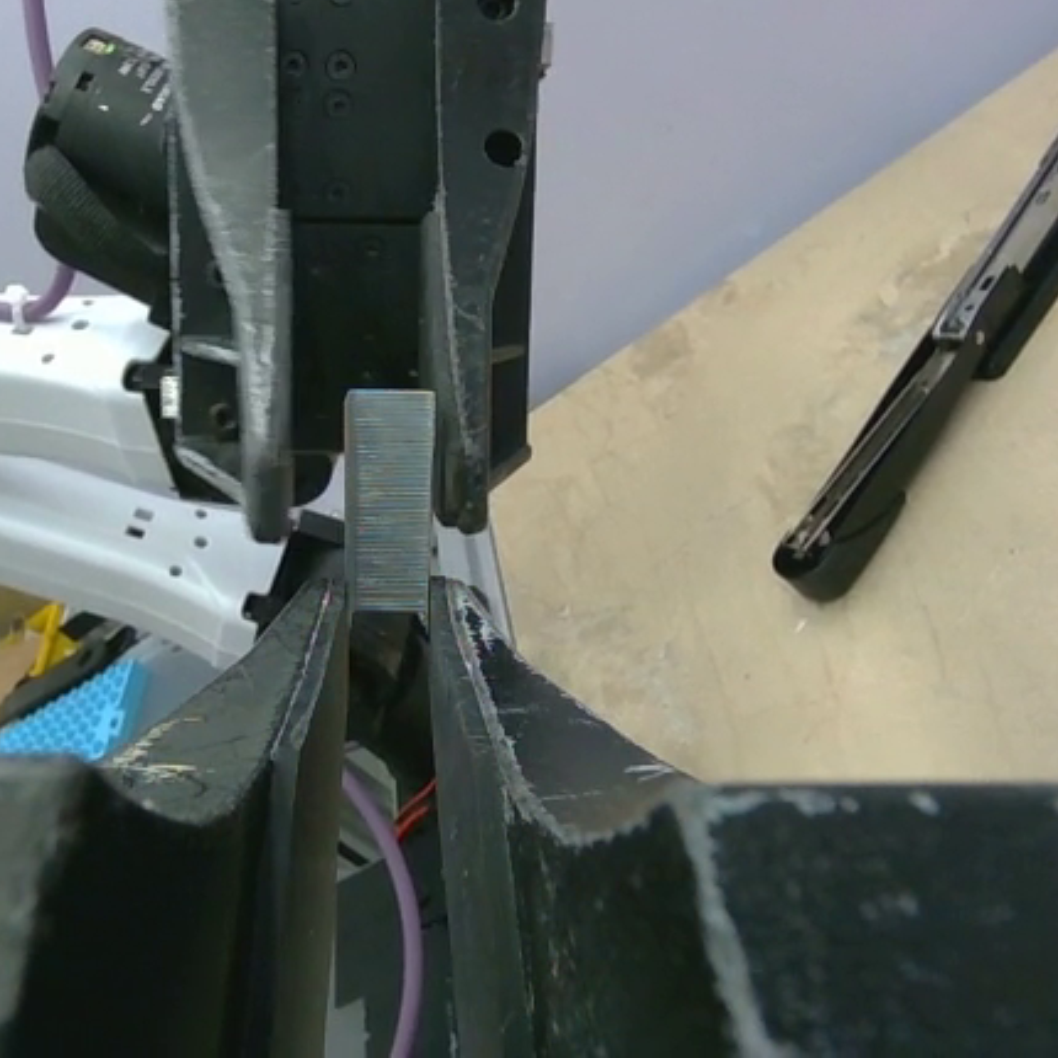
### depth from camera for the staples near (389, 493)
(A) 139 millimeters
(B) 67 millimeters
(A) 139 millimeters

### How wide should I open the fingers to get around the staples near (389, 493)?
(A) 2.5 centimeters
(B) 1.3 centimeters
(B) 1.3 centimeters

